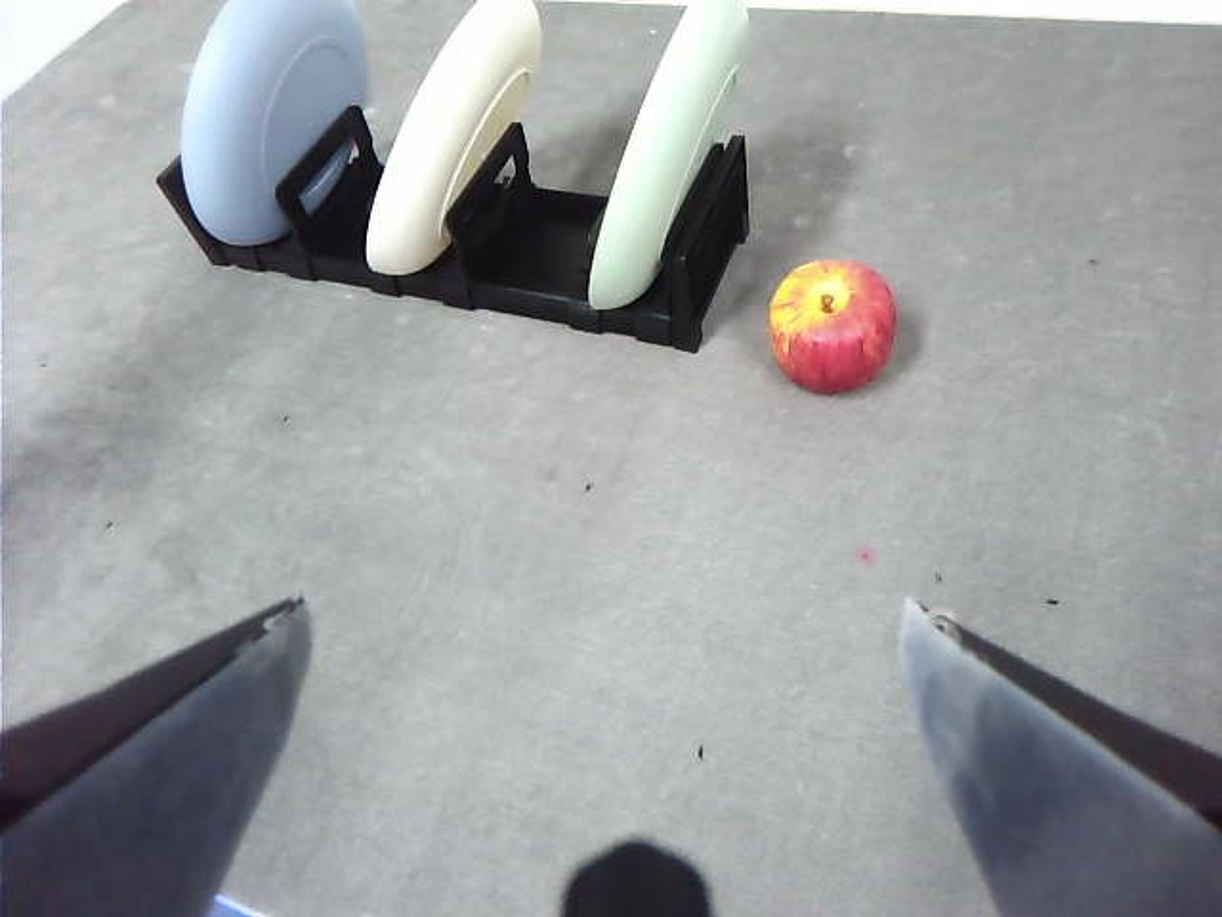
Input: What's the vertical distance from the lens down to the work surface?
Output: Approx. 41.0 centimetres
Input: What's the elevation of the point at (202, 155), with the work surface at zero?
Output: Approx. 13.2 centimetres
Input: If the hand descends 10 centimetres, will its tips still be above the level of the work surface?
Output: Yep
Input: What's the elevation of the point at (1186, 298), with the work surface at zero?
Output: Approx. 0.0 centimetres
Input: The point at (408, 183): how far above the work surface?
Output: Approx. 12.4 centimetres
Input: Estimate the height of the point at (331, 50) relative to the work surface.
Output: Approx. 13.2 centimetres
